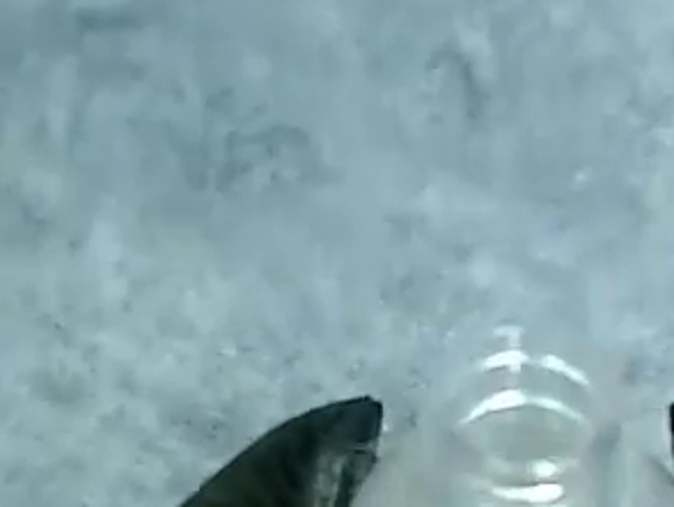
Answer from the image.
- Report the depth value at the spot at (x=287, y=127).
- The spot at (x=287, y=127) sits about 5.3 in away.
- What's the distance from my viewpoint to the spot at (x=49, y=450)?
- About 6.7 in from the camera.
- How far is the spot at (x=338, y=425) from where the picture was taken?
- 4.7 in, roughly.
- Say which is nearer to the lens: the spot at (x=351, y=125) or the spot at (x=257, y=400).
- That's the spot at (x=351, y=125).
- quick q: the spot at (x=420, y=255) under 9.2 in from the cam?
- yes
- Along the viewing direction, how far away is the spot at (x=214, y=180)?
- Maybe 5.5 in.
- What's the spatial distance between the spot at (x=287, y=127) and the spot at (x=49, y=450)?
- 2.8 in or so.
